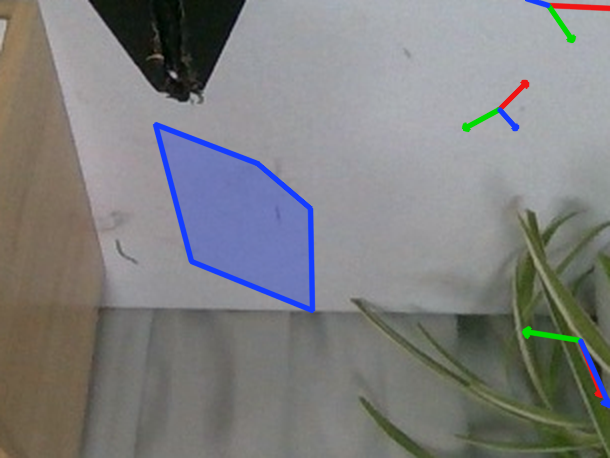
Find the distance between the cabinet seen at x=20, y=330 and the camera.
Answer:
~385 mm
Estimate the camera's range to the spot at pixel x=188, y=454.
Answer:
~598 mm
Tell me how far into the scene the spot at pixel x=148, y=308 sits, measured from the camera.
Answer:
~679 mm
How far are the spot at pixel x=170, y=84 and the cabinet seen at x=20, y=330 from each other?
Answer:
~322 mm
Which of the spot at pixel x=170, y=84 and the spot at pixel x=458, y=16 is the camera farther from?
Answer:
The spot at pixel x=458, y=16
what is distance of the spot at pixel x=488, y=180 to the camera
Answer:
~538 mm
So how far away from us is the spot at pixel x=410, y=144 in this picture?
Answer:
~510 mm
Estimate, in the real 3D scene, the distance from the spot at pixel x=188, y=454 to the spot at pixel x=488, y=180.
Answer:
~298 mm
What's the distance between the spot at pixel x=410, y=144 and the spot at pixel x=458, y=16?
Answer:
~103 mm
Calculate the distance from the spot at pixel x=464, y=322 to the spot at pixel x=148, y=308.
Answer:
~271 mm
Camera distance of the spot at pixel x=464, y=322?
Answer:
~689 mm
